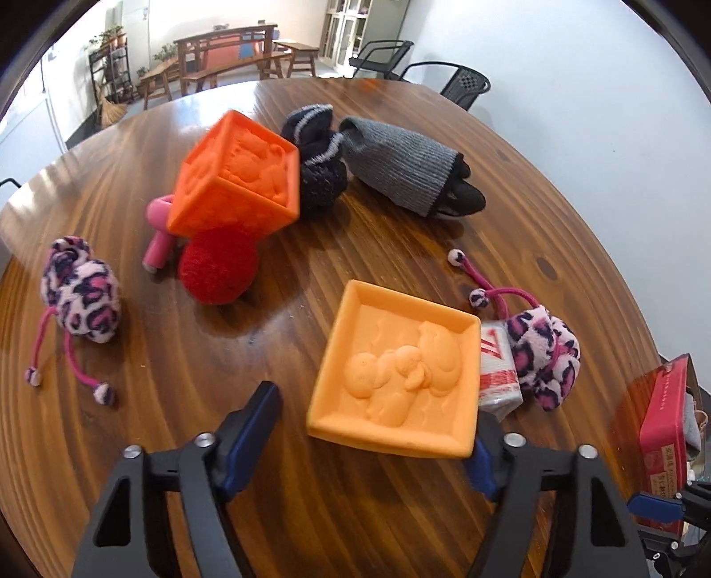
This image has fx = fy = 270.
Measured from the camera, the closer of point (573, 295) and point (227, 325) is point (227, 325).
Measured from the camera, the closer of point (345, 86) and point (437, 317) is point (437, 317).
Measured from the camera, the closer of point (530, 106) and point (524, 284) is point (524, 284).
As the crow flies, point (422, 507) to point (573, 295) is 22.6 centimetres.
